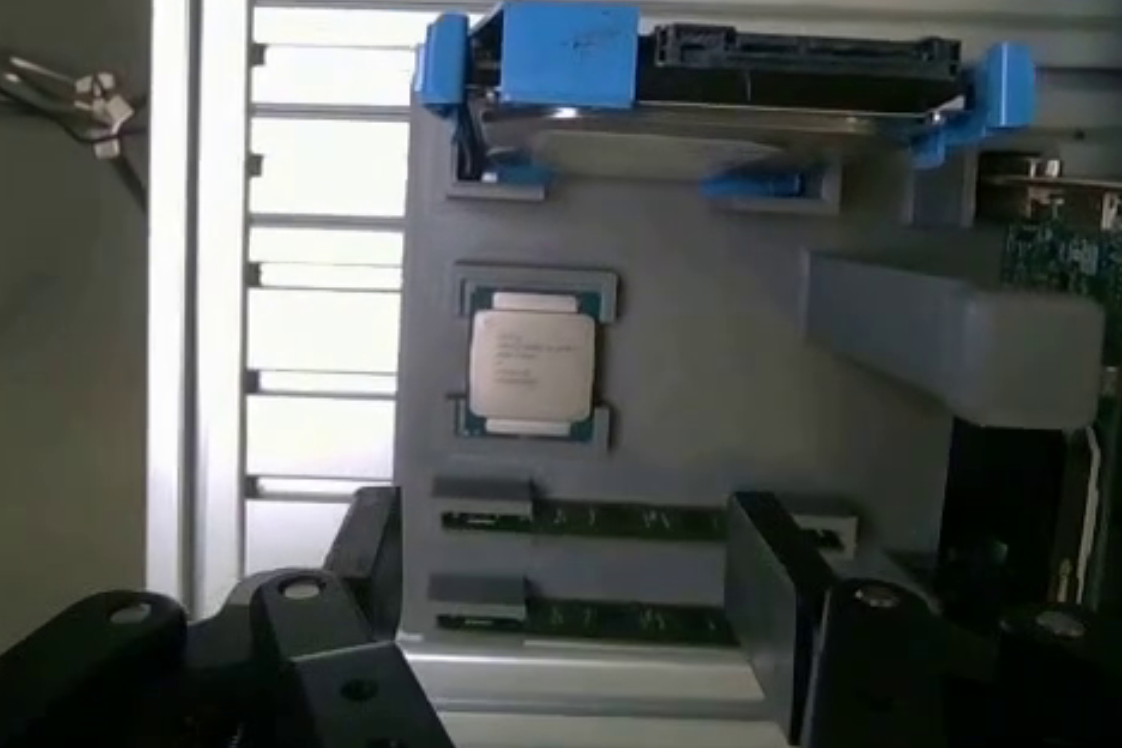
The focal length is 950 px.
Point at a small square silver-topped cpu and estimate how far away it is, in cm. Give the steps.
Location: (531, 358)
Edge pixels: (471, 365), (593, 369)
Size in pixels = √((593 − 471)² + (369 − 365)²) = 122 px
True size ≈ 4.2 cm
Distance from the camera = focal length × true size ÷ size in pixels = 950 × 4.2 ÷ 122 = 32.7 cm
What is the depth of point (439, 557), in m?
0.34
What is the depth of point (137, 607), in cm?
10.1
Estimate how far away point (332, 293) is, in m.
0.35
